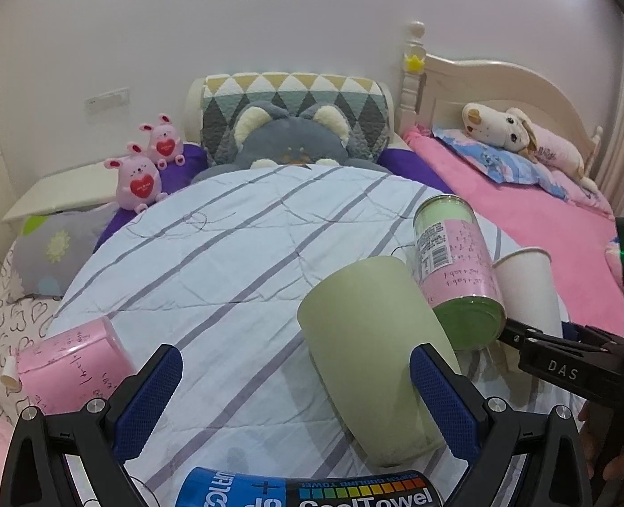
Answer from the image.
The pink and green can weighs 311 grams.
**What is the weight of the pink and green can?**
The pink and green can weighs 311 grams.

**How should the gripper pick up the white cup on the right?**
Close gently around its sides so the cup doesn't get crushed.

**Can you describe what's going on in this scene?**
A black gripper with dark blue pads is held over a bed covered in a white quilt with grey stripes, where several cylindrical items are lying or standing. Plush toys and pillows sit at the head of the bed. A second bed with pink bedding is on the right.

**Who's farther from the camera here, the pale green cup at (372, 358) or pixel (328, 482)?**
I think the pale green cup at (372, 358).

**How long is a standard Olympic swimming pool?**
50 metres

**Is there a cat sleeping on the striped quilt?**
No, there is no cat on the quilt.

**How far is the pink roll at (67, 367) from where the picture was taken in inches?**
Estimated at 3.6 inches.

